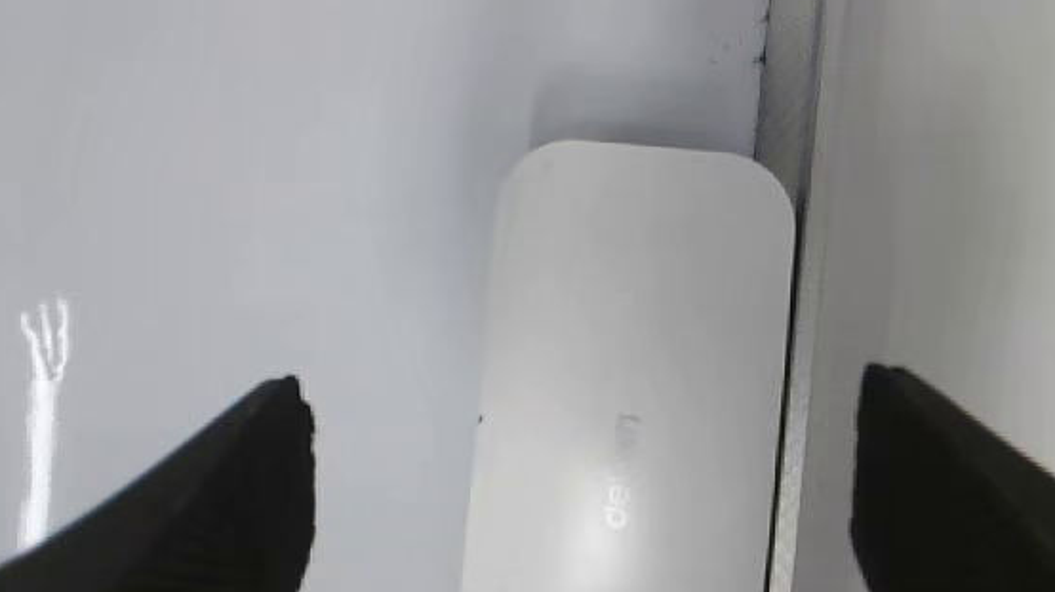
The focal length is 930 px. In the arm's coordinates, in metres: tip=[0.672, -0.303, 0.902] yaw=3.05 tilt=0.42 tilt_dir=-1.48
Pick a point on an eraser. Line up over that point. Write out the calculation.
Eraser: pixel (629, 444)
Going straight down, the gripper lands at: (604, 345)
Error right in the image: about 0.006 m
Error up in the image: about -0.022 m
Image right, in the arm's axes = (cos(yaw), sin(yaw)) = (cos(3.05), sin(3.05)) = (-0.996, 0.091)
Image up, in the arm's axes = (-sin(yaw), cos(yaw)) = (-0.091, -0.996)
Move = error right * image right + error up * image up = 0.006 * (-0.996, 0.091) + (-0.022) * (-0.091, -0.996) = (-0.004, 0.022) m
Target = tip + move = (0.672, -0.303) + (-0.004, 0.022) = (0.668, -0.281) m
Distance to move = sqrt((-0.004)^2 + 0.022^2) = 0.022 m
Already lined up (within 0.02 m)? 0.022 >= 0.02, so no
